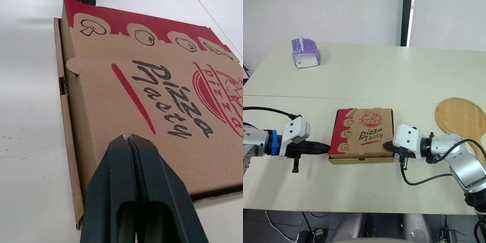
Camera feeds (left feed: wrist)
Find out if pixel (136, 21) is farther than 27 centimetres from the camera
no

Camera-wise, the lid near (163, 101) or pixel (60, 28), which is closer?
Weighing the lid near (163, 101) against pixel (60, 28) for camera distance, the nearer is the lid near (163, 101).

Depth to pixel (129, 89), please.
Pixel (129, 89) sits 13.5 centimetres from the camera.

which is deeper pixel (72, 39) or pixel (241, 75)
In terms of distance to the camera, between pixel (72, 39) and pixel (241, 75) the larger belongs to pixel (241, 75).

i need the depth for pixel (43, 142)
From where the picture was taken, pixel (43, 142) is about 15.7 centimetres away.

